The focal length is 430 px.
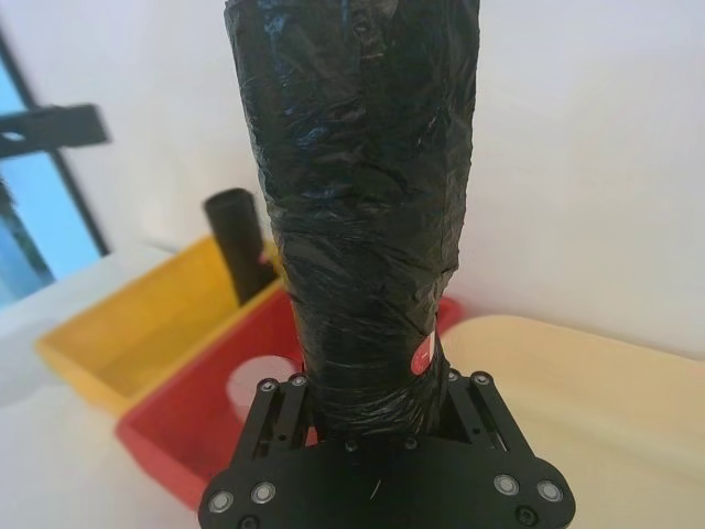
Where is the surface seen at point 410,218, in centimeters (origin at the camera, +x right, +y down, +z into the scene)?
(1.1, -0.9, 8.7)

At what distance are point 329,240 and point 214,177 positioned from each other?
0.48 m

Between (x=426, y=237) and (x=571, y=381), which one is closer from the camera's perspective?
(x=426, y=237)

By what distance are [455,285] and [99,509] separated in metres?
0.34

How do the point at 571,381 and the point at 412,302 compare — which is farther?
the point at 571,381

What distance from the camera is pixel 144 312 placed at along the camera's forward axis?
504 mm

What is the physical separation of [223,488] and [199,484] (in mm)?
194

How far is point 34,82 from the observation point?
0.70 metres

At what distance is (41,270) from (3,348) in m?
1.46

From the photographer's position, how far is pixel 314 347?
0.11 metres

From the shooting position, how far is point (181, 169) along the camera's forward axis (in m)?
0.56

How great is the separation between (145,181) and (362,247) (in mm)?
632

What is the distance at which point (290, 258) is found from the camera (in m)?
0.09

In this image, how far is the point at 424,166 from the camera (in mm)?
83

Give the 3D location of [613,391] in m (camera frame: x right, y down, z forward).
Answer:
(0.192, 0.095, 0.319)

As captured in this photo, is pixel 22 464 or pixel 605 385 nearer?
pixel 605 385

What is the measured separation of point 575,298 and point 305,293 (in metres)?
0.30

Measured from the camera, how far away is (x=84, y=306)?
1.940 feet

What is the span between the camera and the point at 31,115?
0.614 feet

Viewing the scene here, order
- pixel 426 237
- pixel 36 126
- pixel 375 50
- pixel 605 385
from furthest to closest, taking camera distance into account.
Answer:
pixel 605 385 > pixel 36 126 > pixel 426 237 > pixel 375 50

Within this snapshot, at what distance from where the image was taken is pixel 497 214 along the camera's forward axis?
0.33 metres

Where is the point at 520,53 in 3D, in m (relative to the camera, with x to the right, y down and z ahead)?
(0.102, -0.130, 0.264)

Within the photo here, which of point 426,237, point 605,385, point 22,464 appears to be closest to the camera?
point 426,237
